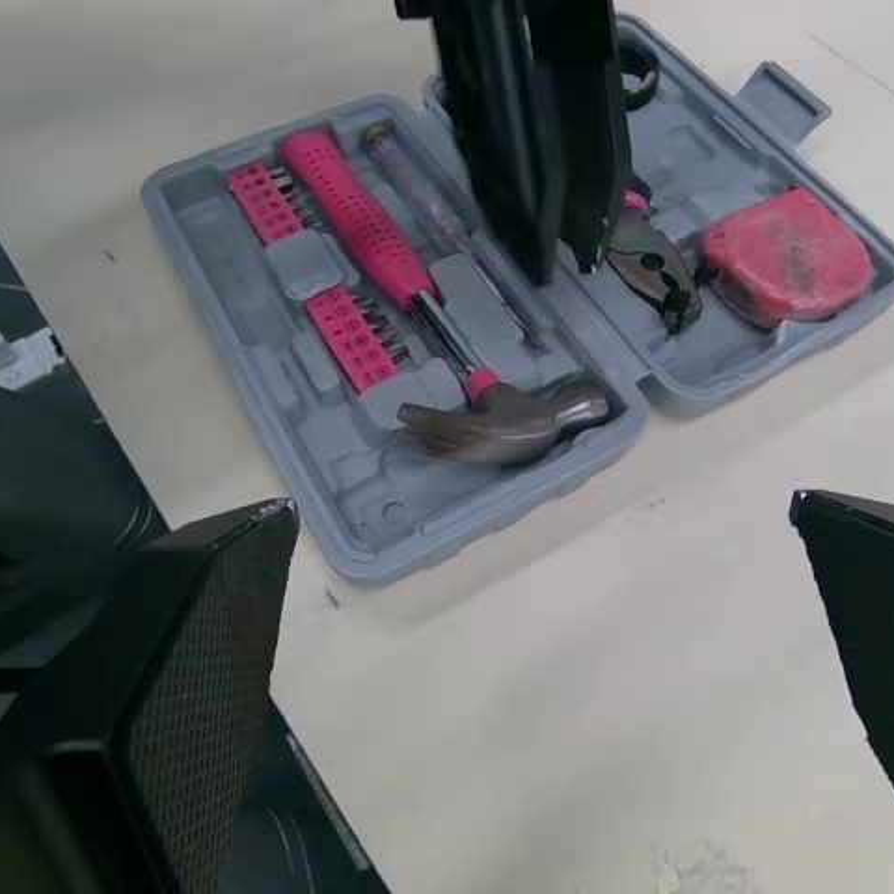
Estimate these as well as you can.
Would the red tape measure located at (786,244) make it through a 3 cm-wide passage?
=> no
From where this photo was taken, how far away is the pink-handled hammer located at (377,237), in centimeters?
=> ~29.2 cm
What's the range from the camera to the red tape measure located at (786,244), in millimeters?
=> ~288 mm
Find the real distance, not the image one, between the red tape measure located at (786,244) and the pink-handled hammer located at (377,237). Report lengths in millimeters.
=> ~163 mm
